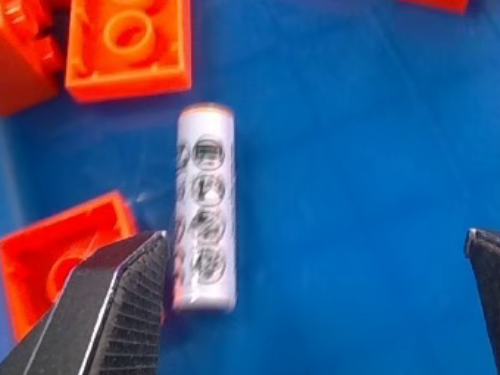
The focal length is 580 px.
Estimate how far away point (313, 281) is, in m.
0.132
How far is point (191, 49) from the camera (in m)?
0.154
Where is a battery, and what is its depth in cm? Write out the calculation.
Pixel: (205, 187)
Endpoints: (205, 103), (205, 309)
Span in the image = 309 - 103 = 206 px
Actual span ~ 4.7 cm
Depth = focal length * actual span / span in the image = 580 * 4.7 / 206 = 13.2 cm
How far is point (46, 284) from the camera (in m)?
0.128
